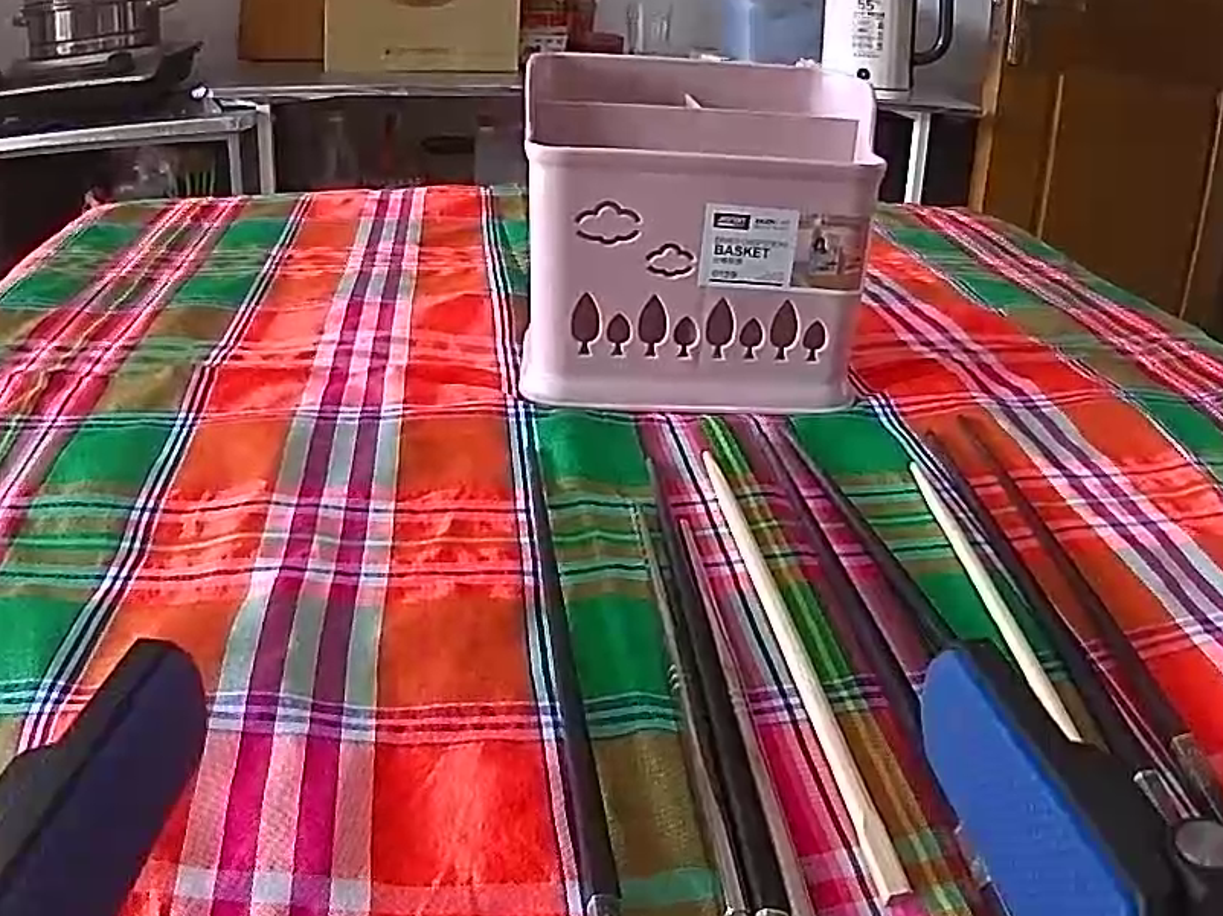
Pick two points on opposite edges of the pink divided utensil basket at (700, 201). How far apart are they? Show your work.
Actual size ≈ 13.7 cm
Edge pixels: (531, 229), (867, 238)
Size in pixels = √((867 − 531)² + (238 − 229)²) = 336 px
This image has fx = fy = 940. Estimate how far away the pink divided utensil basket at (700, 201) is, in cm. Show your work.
Depth = focal length × actual size ÷ size in pixels = 940 × 13.7 ÷ 336 = 38.3 cm
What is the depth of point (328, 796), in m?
0.200
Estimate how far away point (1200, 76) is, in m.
1.459
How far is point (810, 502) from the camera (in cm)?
32.8
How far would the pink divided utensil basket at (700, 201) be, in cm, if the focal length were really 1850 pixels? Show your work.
Depth = focal length × actual size ÷ size in pixels = 1850 × 13.7 ÷ 336 = 75.4 cm
